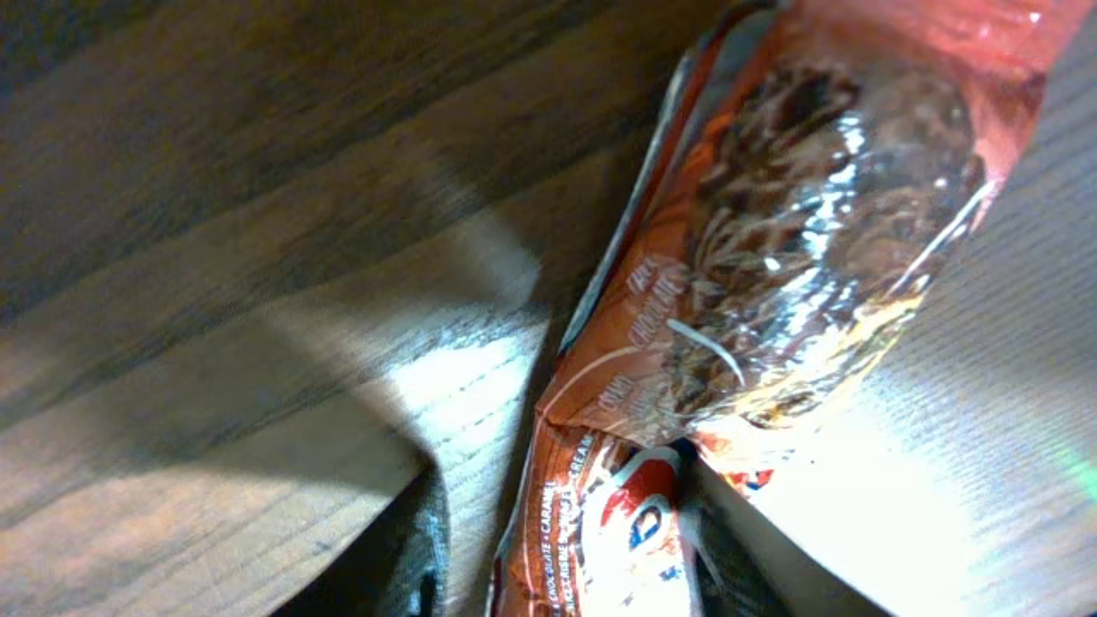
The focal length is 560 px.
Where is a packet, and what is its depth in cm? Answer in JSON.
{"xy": [851, 105], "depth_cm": 5.6}
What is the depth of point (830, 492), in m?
0.136
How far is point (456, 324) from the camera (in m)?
0.079
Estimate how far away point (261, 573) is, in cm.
10.1
